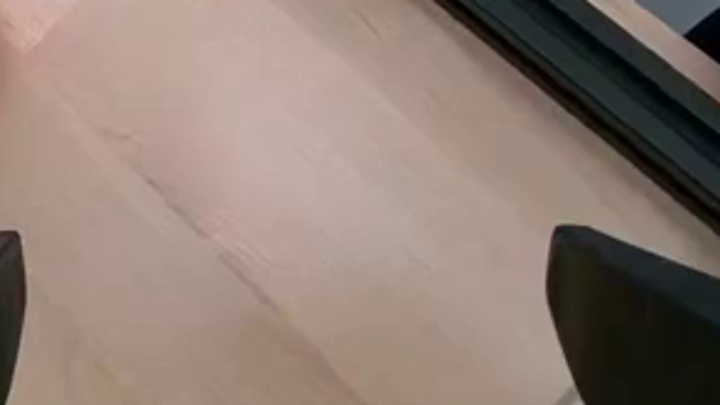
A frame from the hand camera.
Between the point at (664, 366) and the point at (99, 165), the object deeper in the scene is the point at (99, 165).
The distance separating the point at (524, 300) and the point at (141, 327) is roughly 108 mm.
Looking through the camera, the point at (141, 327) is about 233 mm away.
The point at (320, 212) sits 238 mm from the camera.
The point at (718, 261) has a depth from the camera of 237 mm.
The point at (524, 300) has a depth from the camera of 236 mm.
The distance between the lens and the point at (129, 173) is 238 mm.
